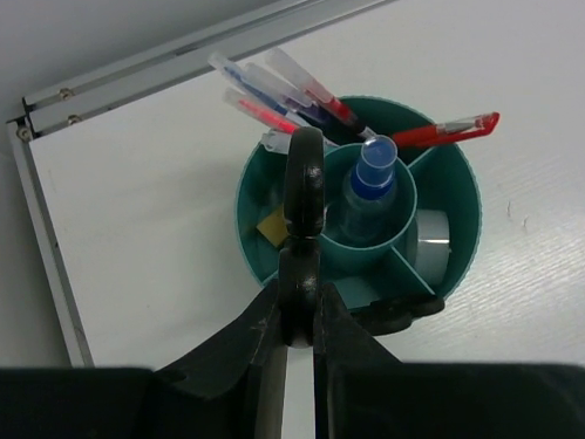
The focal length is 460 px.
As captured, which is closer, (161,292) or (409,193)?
(409,193)

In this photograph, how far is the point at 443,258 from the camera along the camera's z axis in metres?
0.275

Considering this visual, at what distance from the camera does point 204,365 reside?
8.0cm

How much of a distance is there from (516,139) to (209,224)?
0.864ft

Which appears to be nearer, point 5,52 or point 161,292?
point 161,292

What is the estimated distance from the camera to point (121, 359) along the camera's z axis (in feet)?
1.168

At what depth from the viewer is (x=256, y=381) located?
77mm

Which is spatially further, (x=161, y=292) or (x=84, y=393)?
(x=161, y=292)

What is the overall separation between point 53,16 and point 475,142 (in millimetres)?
367

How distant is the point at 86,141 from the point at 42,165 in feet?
0.137

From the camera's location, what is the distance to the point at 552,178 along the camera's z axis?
0.362 m

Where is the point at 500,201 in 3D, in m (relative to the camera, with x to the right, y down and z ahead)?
(0.167, -0.014, 0.361)

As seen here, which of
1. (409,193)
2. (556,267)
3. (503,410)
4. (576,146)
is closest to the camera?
(503,410)

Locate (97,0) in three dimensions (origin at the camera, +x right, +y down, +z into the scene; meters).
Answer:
(-0.163, -0.183, 0.399)

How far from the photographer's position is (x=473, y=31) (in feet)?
1.319

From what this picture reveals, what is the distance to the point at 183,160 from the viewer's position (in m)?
0.395

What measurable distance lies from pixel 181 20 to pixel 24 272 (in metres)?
0.287

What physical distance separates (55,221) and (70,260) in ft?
0.118

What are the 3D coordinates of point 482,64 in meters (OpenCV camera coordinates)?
(0.165, -0.134, 0.393)

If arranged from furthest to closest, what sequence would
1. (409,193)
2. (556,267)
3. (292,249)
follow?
(556,267)
(409,193)
(292,249)

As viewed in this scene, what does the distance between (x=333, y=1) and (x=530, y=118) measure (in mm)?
212

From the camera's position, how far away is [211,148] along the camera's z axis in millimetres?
396

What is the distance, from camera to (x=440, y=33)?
0.404 metres
